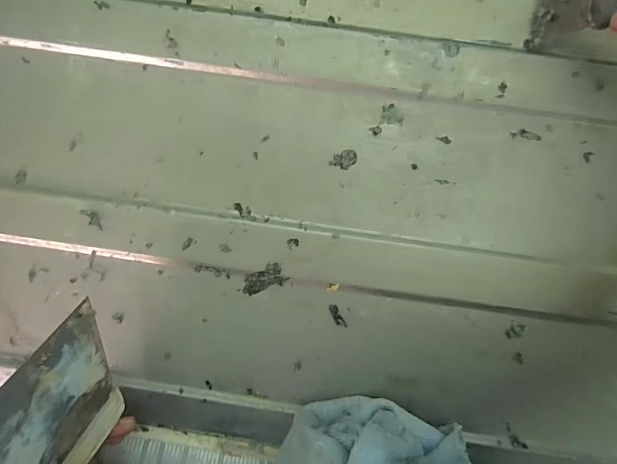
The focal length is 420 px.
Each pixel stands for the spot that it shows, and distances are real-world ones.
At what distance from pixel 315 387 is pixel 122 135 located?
0.26 m

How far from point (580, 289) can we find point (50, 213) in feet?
1.42

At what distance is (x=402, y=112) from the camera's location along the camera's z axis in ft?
1.07

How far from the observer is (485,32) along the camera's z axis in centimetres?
32.5

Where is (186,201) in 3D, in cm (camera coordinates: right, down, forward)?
(-9.8, -2.4, 33.6)

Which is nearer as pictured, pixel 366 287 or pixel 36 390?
pixel 36 390

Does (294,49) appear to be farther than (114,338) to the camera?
No

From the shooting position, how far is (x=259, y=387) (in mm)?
359

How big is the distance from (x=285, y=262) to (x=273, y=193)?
57 mm

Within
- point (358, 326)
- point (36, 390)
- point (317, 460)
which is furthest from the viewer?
point (358, 326)

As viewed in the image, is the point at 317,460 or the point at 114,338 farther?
the point at 114,338

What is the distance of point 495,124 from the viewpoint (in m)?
0.33

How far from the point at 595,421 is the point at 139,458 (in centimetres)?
39.0

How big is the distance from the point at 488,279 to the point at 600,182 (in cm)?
11.3

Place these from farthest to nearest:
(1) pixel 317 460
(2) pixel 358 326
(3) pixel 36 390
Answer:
(2) pixel 358 326 > (1) pixel 317 460 > (3) pixel 36 390

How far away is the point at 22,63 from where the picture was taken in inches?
12.69

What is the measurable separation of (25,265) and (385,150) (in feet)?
1.02

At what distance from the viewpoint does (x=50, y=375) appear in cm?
28.1

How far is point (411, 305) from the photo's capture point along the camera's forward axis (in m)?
0.35

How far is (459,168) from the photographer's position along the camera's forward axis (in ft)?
1.09

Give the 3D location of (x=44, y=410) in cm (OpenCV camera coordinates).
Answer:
(-17.6, 11.9, 27.7)

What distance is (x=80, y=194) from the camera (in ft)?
1.10

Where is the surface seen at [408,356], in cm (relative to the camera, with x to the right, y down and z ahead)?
(8.3, 10.3, 35.4)
